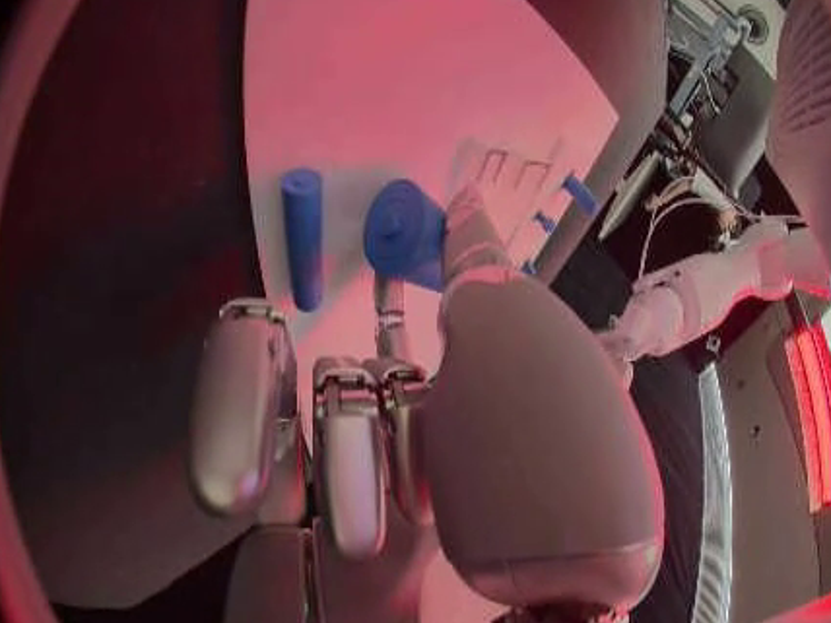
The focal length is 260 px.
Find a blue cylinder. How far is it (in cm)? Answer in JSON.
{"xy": [301, 237], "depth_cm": 7.9}
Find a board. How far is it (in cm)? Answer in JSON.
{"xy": [414, 41], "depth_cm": 7.3}
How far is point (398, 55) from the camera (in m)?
0.07
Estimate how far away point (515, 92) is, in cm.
12.2
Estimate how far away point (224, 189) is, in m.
0.06
